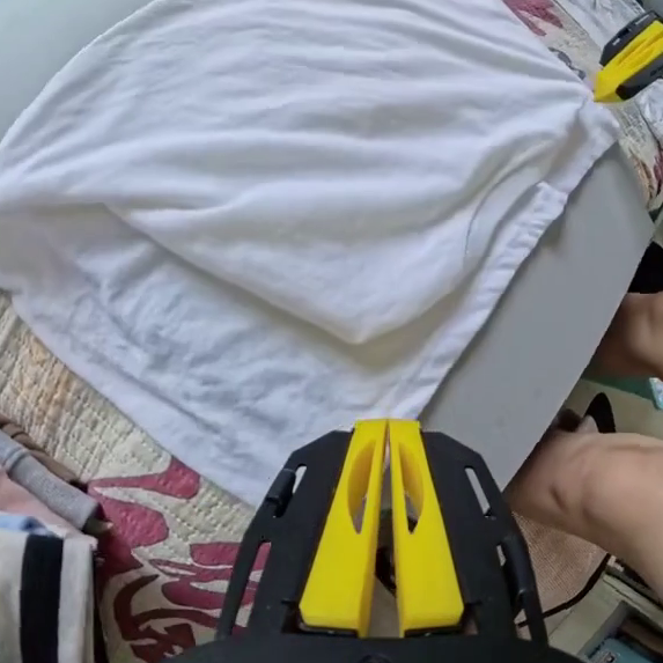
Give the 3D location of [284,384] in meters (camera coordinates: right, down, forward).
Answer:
(-0.028, 0.030, 0.189)

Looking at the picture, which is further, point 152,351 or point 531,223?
point 531,223

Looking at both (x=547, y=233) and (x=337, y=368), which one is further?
(x=547, y=233)

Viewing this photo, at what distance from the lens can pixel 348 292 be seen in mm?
192

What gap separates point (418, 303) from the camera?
7.86 inches

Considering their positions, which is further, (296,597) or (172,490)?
(172,490)

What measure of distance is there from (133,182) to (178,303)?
84 mm

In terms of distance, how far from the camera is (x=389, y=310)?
19.6 cm

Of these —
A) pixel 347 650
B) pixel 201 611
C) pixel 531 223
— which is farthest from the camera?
pixel 531 223

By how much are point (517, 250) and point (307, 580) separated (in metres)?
0.24

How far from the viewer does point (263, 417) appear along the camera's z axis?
186 mm

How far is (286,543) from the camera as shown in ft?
0.22

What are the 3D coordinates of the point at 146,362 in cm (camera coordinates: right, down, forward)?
(-11.1, 1.3, 18.0)

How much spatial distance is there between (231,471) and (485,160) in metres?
0.28

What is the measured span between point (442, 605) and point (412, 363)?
16.1 cm

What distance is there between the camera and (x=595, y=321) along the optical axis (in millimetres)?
230

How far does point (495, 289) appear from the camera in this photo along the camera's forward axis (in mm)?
211

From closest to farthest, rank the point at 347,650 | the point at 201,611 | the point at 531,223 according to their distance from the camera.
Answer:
the point at 347,650
the point at 201,611
the point at 531,223

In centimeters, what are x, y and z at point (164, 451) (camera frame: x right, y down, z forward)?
(-10.6, 6.8, 17.9)

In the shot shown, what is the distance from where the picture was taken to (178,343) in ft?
0.59

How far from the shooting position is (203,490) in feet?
0.58

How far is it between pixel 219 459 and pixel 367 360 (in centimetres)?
10.9

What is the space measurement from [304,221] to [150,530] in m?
0.22
